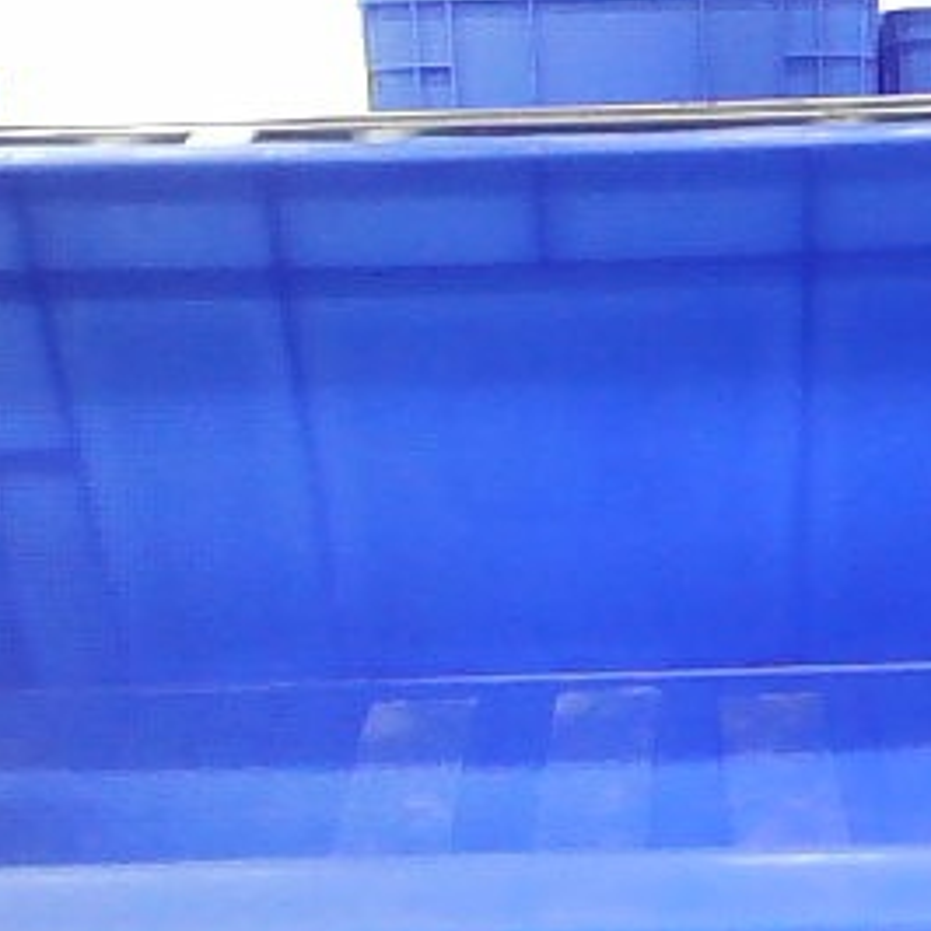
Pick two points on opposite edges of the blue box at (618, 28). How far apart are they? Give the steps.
Real size ≈ 42.0 cm
Edges: (367, 37), (878, 20)
Size in the image = sqrt((878 - 367)^2 + (37 - 20)^2) = 511 px
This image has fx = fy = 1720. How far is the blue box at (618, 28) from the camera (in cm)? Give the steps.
Distance = focal length * real size / size in the image = 1720 * 42.0 / 511 = 141.4 cm
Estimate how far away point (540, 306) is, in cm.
45.5
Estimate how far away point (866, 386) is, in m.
0.469
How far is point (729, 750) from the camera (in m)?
0.483
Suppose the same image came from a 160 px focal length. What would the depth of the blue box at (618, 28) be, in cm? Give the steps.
Distance = focal length * real size / size in the image = 160 * 42.0 / 511 = 13.2 cm
